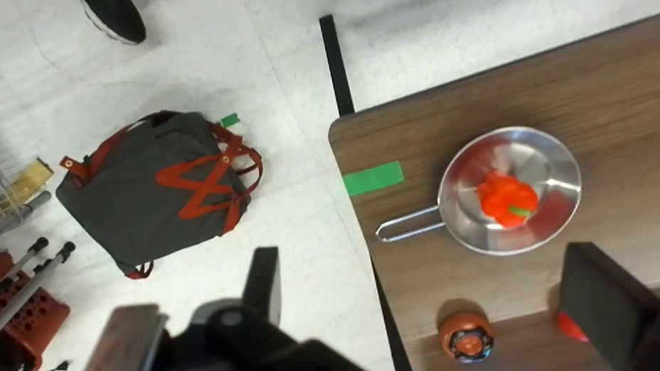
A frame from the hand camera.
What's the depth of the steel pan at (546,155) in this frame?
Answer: 52.1 centimeters
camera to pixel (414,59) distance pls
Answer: 117.9 centimeters
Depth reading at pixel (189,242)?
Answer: 124.4 centimeters
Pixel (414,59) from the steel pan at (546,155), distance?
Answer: 70.6 centimeters
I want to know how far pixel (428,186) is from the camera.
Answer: 54.6 centimeters
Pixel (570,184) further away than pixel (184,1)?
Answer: no
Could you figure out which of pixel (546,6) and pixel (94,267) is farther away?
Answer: pixel (94,267)
